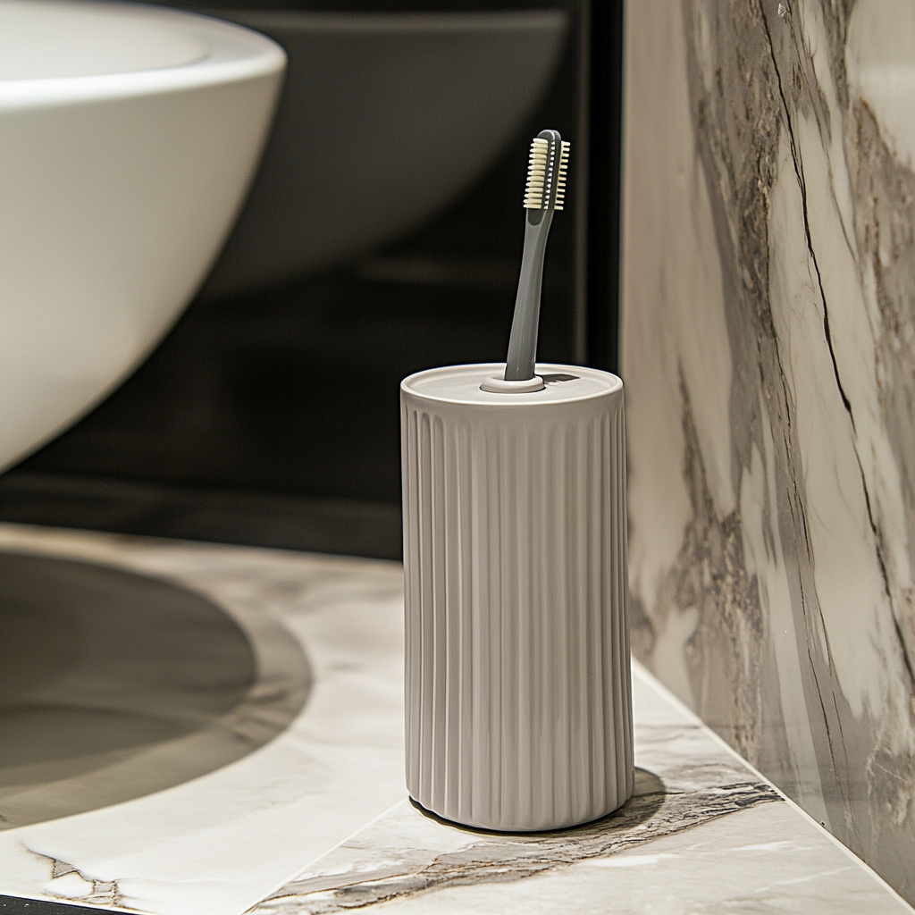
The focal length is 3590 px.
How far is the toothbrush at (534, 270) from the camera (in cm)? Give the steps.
Opposite edges: (552, 130), (523, 381)
True size across the view ≈ 9.4 cm
Apparent size = √((552 - 523)² + (381 - 130)²) = 253 px
Distance = focal length × true size / apparent size = 3590 × 9.4 / 253 = 133.4 cm
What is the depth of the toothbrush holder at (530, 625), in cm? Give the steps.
Opposite edges: (501, 364), (506, 830)
True size across the view ≈ 17.4 cm
Apparent size = √((506 - 501)² + (830 - 364)²) = 466 px
Distance = focal length × true size / apparent size = 3590 × 17.4 / 466 = 134.0 cm
